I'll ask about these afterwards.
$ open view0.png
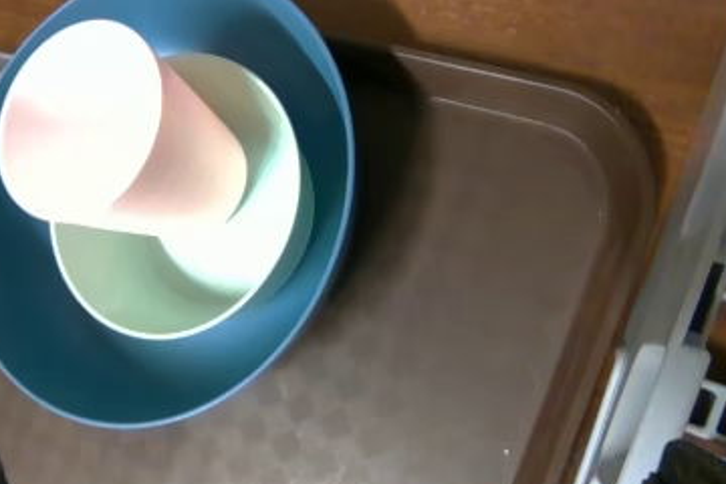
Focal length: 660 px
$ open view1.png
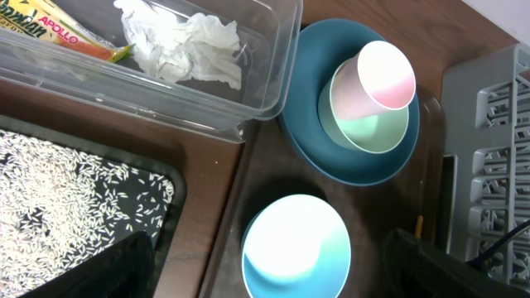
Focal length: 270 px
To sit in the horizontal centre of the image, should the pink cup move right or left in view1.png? Left
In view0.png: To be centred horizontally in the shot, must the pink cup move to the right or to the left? Right
